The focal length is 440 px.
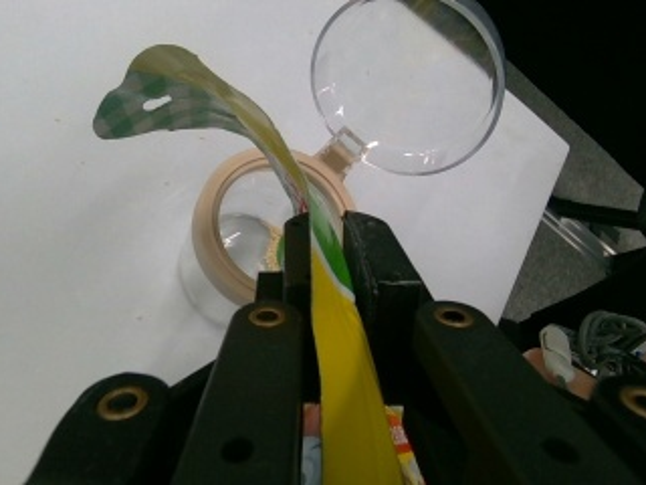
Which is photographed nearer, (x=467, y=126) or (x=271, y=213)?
(x=467, y=126)

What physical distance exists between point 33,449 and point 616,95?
1304 millimetres

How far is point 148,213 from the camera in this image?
0.879 ft

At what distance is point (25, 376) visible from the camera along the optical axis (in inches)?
8.59

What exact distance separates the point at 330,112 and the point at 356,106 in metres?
0.01

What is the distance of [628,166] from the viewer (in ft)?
4.15

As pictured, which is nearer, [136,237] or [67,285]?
[67,285]

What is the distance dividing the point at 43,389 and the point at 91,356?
0.03 meters

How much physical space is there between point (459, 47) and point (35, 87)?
9.97 inches

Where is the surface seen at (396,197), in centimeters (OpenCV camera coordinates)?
(5.7, -3.5, 34.6)

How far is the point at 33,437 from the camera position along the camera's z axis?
0.21m

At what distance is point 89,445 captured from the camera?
0.05 meters

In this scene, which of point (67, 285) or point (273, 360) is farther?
point (67, 285)

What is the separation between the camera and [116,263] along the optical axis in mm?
252

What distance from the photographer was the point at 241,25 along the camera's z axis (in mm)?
336

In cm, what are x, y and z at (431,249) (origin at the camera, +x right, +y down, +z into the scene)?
(8.2, 0.5, 34.4)

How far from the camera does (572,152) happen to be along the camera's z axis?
4.941 feet

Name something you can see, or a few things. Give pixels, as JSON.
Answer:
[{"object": "glass jar", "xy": [237, 251]}]
